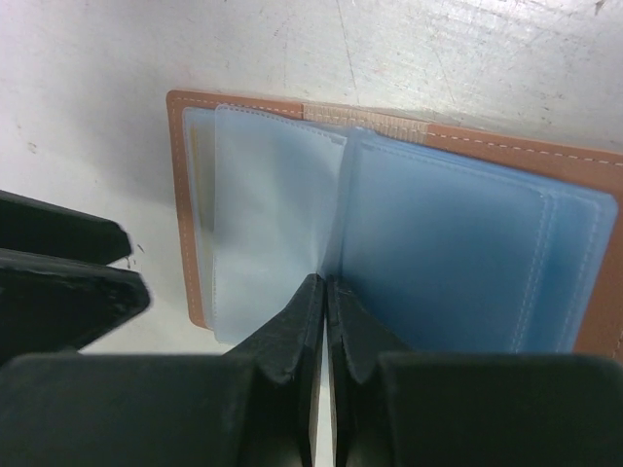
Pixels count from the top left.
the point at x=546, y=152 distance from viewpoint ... 101 millimeters.
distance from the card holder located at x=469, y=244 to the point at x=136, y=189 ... 150 millimeters.
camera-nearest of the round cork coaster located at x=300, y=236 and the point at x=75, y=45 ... Not in view.
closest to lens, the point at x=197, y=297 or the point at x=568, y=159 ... The point at x=568, y=159.
